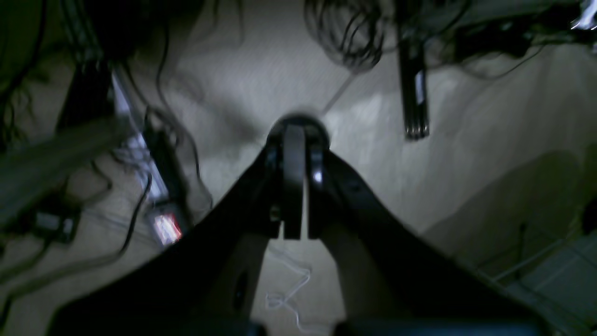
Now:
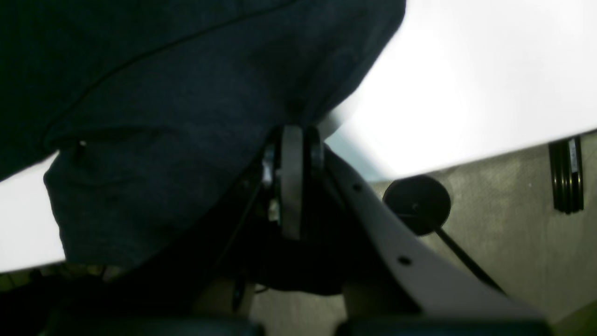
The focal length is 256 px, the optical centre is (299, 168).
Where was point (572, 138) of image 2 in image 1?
[419, 72]
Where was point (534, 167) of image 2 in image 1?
[391, 101]
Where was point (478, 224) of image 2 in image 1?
[352, 158]
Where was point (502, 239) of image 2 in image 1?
[370, 169]
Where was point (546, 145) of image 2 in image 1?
[399, 79]
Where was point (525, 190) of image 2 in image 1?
[385, 124]
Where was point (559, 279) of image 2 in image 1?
[411, 196]
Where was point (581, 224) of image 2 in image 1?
[428, 149]
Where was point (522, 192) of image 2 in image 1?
[383, 126]
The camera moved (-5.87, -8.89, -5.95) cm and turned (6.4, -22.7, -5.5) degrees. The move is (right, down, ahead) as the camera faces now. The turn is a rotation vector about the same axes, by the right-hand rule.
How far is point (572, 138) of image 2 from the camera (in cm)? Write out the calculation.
In image 1: (419, 72)
Lens distortion: too large to triangulate
Depth: about 74.3 cm
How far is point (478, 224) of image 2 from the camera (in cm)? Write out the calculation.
In image 1: (352, 158)
Lens distortion: small
Corrected for the turn = (352, 158) rotated by (-6.4, 22.7, 5.5) degrees = (474, 199)
Shift in y = 199 - 224 = -25 px
Pixels from centre = 199 - 168 = 31 px
Depth = (focal length * move down - pixels from centre * move ahead) / shift = (256 * (-8.89) - 31 * (-5.95)) / (-25) = (-2275.84 - (-184.45)) / (-25) = -2091.39 / (-25) = 83.7 cm
